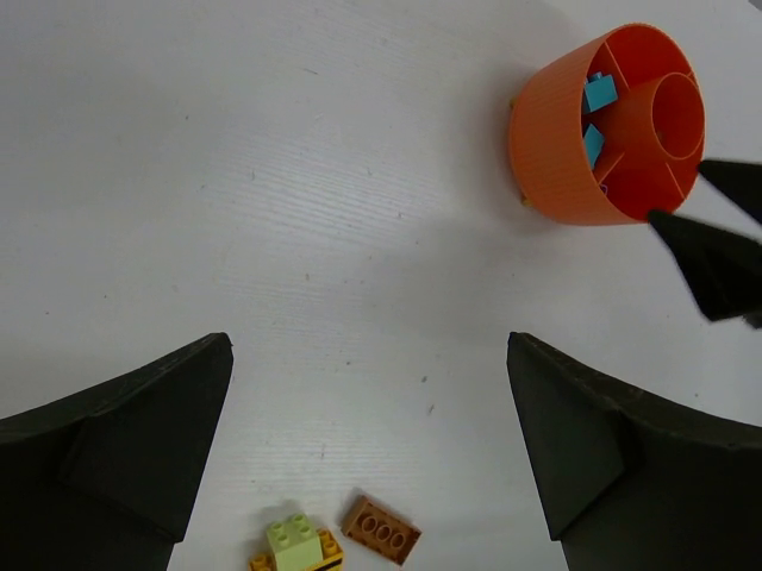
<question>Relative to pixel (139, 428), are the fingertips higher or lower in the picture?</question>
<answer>In the picture, the fingertips appear higher than pixel (139, 428).</answer>
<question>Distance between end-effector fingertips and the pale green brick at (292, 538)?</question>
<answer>About 24 cm from the pale green brick at (292, 538).</answer>
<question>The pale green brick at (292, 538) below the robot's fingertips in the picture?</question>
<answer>Yes.</answer>
